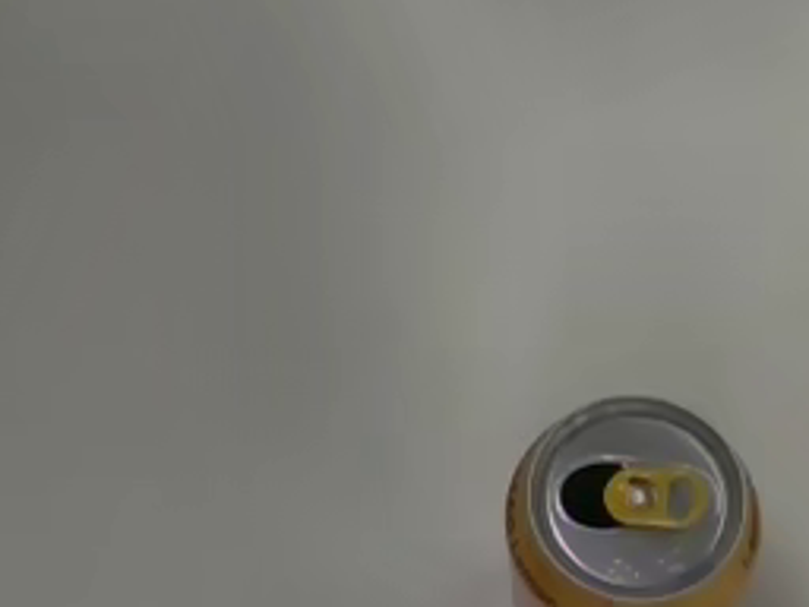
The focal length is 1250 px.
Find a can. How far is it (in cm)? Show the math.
Position in the image: (624, 548)
Edge pixels: (513, 557), (753, 557)
Size in pixels = 753 − 513 = 240 px
Real size ≈ 6.0 cm
Depth = focal length × real size ÷ size in pixels = 1250 × 6.0 ÷ 240 = 31.2 cm
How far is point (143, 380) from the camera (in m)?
0.457
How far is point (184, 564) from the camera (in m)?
0.425
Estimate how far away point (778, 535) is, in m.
0.432
